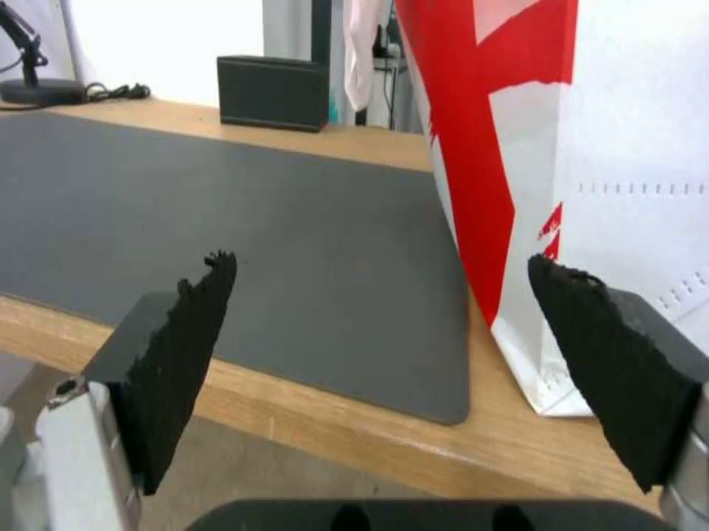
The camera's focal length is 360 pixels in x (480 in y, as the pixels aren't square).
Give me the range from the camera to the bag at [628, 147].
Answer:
6.8 in
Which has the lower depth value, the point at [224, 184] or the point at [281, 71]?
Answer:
the point at [224, 184]
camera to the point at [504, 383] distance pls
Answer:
9.1 in
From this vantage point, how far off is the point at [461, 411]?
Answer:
8.3 in
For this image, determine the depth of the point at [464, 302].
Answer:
11.6 in
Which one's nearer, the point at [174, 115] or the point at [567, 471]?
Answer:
the point at [567, 471]
